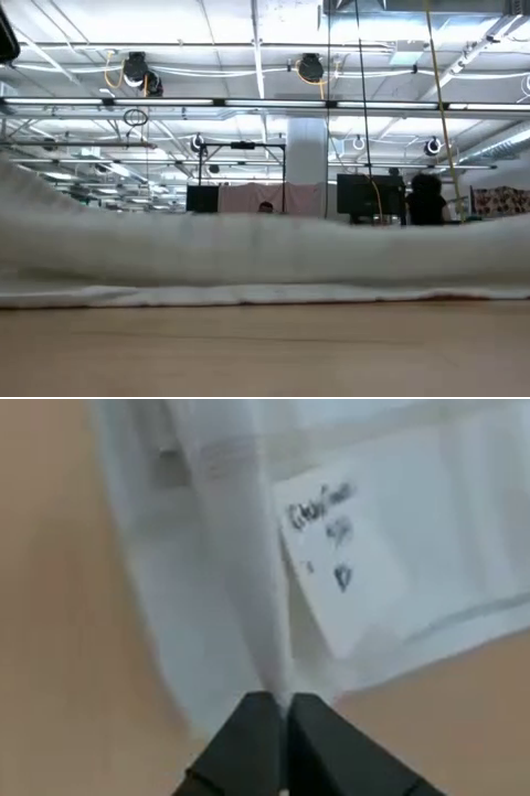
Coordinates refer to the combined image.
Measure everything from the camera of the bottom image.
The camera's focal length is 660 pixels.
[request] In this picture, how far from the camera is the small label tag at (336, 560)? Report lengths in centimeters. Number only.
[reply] 15.9
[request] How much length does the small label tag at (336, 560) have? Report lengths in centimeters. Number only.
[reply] 4.2
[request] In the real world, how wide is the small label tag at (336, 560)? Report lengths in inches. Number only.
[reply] 1.0
